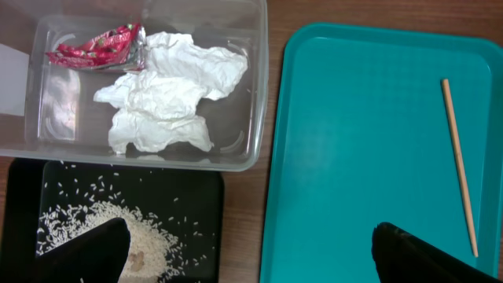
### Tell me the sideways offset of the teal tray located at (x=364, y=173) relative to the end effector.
15.3 centimeters right, roughly.

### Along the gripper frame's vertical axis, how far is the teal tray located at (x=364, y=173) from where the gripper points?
Shift 11.9 centimeters down.

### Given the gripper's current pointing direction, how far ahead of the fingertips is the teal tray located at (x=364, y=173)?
Around 22.4 centimeters to go.

